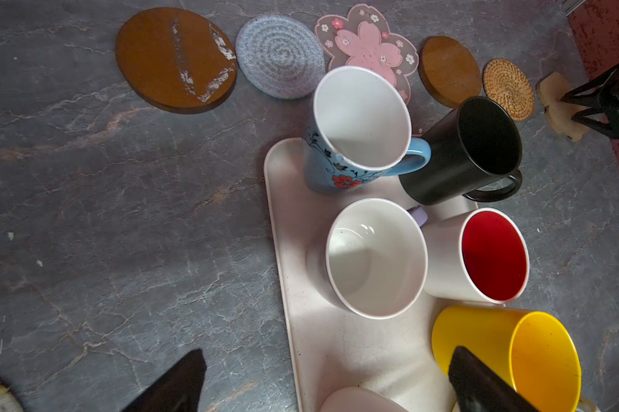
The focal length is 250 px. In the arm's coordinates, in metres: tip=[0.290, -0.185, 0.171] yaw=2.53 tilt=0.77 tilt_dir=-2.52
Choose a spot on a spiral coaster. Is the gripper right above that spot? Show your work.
Spiral coaster: at (279, 50)
Where the gripper would land: (277, 317)
Gap right in the image ≈ -0.012 m
Gap up in the image ≈ 0.284 m
Image right, in the arm's axes = (cos(yaw), sin(yaw)) = (cos(2.53), sin(2.53)) = (-0.819, 0.574)
Image up, in the arm's axes = (-sin(yaw), cos(yaw)) = (-0.574, -0.819)
Move = gap right × image right + gap up × image up = -0.012 × (-0.819, 0.574) + 0.284 × (-0.574, -0.819) = (-0.153, -0.239) m
Goal = tip + move = (0.290, -0.185) + (-0.153, -0.239) = (0.137, -0.424) m
Distance to move = √((-0.153)² + (-0.239)²) = 0.284 m
Lined up (within 0.02 m)? 0.284 ≥ 0.02, so no
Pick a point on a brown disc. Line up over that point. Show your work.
Brown disc: at (175, 56)
Where the gripper would land: (277, 317)
Gap right in the image ≈ -0.114 m
Gap up in the image ≈ 0.240 m
Image right, in the arm's axes = (cos(yaw), sin(yaw)) = (cos(2.53), sin(2.53)) = (-0.819, 0.574)
Image up, in the arm's axes = (-sin(yaw), cos(yaw)) = (-0.574, -0.819)
Move = gap right × image right + gap up × image up = -0.114 × (-0.819, 0.574) + 0.240 × (-0.574, -0.819) = (-0.044, -0.262) m
Goal = tip + move = (0.290, -0.185) + (-0.044, -0.262) = (0.246, -0.447) m
Distance to move = √((-0.044)² + (-0.262)²) = 0.266 m
Lined up before moving (within 0.02 m)? 0.266 ≥ 0.02, so no
